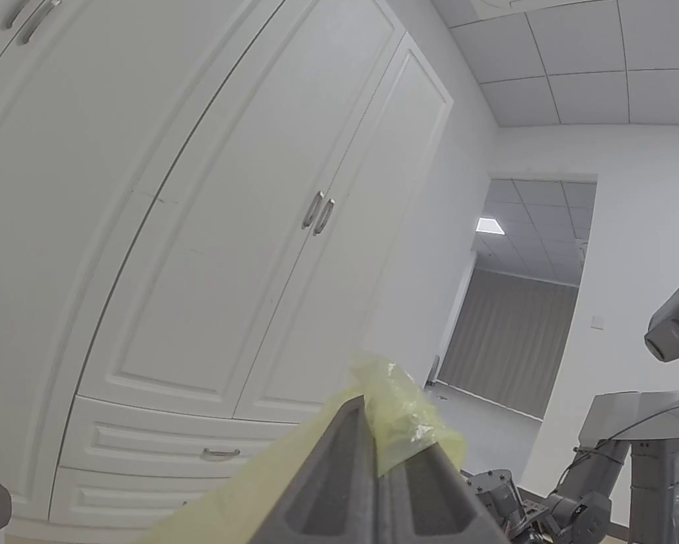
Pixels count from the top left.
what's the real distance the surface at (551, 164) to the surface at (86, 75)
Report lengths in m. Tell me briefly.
3.00 m
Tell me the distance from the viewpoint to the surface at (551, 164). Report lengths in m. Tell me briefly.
Roughly 2.42 m from the viewpoint.
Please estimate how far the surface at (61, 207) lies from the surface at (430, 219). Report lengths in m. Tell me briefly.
Around 2.09 m.
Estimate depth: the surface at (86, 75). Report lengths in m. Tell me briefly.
Maybe 0.49 m.
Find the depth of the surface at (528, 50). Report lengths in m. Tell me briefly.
1.88 m from the camera.
